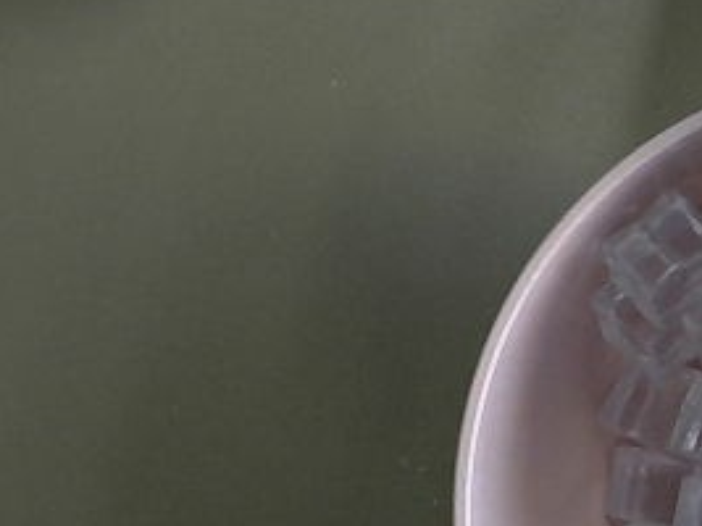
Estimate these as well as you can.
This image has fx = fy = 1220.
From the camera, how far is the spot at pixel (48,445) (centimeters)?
I'd say 36.9 centimeters.
